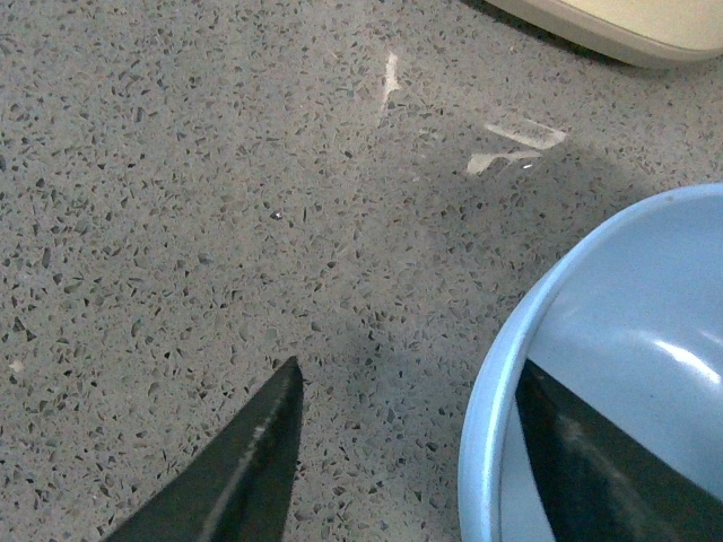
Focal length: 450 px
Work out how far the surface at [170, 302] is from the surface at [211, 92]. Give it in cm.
7 cm.
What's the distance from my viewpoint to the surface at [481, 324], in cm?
14 cm.
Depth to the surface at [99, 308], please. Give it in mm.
120 mm.
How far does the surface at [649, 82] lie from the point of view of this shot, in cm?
18 cm.
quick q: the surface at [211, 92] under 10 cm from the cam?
No.
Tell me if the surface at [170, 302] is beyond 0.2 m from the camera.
No.
